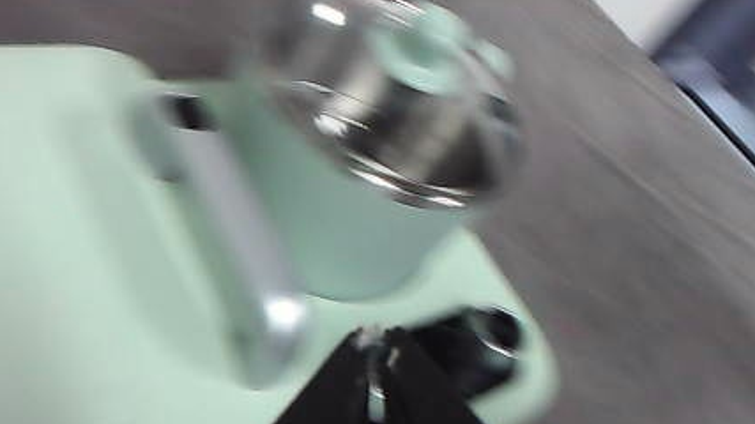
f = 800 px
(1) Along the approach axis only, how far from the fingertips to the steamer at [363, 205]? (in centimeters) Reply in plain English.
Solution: Moving straight along its axis, the tool tip reaches the level of the steamer at [363, 205] after 23.3 cm.
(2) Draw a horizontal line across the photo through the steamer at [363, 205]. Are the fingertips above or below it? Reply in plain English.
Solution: The fingertips appear below the steamer at [363, 205] in the photo.
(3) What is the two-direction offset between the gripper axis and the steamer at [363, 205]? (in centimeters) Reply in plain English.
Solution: The sideways and vertical offset from the gripper's axis to the steamer at [363, 205] is 0.7 cm to the left and 7.6 cm down.
